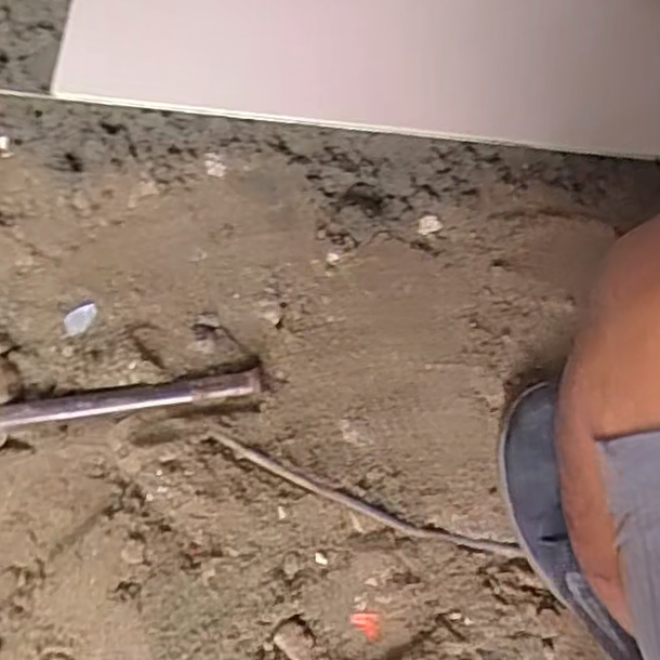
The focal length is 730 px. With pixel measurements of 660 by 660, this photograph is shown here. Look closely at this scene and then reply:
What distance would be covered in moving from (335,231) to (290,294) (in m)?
0.07

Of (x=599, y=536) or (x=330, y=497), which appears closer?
(x=599, y=536)

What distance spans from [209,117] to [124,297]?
6.43 inches

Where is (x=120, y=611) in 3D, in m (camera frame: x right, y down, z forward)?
(-0.148, 0.198, 0.519)

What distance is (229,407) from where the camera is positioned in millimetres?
565

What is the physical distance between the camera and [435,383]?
1.925 feet

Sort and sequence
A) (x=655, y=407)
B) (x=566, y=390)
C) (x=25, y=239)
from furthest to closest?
(x=25, y=239) > (x=566, y=390) > (x=655, y=407)

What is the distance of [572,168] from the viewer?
0.61 meters

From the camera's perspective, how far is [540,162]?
612 mm

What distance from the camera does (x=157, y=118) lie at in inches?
23.37

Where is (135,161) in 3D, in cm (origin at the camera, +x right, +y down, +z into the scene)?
(-16.8, -14.5, 61.8)

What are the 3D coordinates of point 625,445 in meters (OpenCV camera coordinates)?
(0.098, 0.038, 0.250)

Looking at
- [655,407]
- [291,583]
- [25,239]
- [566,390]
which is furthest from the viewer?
[25,239]

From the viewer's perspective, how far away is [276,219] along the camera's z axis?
62.0cm

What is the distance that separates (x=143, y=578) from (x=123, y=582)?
14 millimetres

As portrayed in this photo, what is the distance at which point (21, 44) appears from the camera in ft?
1.95

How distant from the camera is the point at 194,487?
0.54m

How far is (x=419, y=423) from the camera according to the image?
579 millimetres

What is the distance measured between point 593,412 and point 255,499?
33.3cm

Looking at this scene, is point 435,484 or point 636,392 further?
point 435,484

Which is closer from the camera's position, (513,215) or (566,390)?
(566,390)

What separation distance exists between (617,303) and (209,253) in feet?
1.33

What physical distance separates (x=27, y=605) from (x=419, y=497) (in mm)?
294
